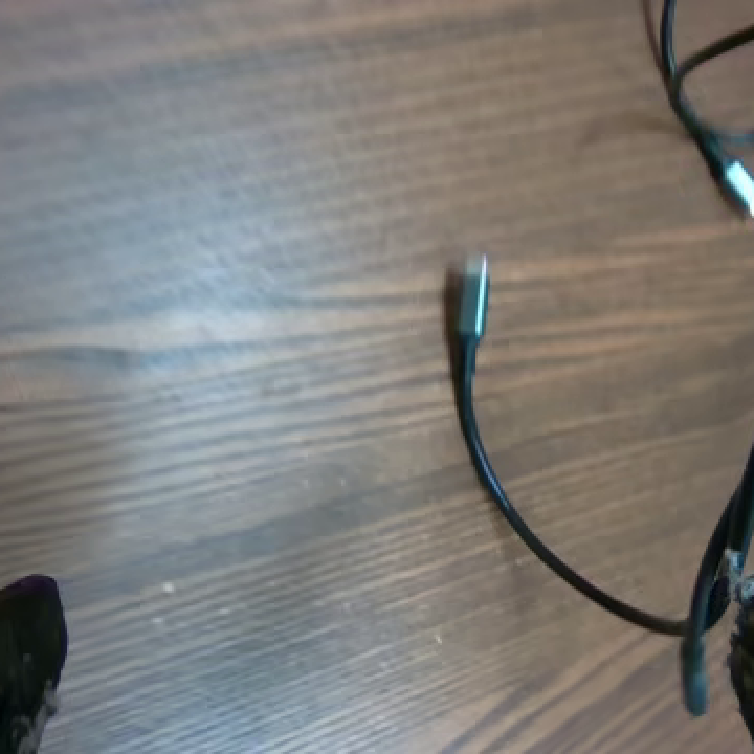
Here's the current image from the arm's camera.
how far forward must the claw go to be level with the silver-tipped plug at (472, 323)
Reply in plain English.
In the gripper's forward direction, the gap from the tips to the silver-tipped plug at (472, 323) measures 17 cm.

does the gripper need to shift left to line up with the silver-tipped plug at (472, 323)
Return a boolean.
False

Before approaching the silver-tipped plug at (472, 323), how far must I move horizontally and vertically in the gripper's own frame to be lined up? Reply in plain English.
In the end effector's frame, pointing the fingers straight at the silver-tipped plug at (472, 323) calls for a shift of 2 cm right and 2 cm down.

